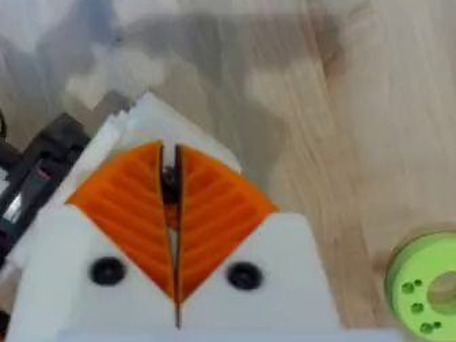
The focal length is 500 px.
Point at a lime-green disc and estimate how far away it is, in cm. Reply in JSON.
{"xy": [448, 320], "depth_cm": 39.0}
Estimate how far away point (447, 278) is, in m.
0.402
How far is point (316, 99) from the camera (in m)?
0.378
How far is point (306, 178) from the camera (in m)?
0.391
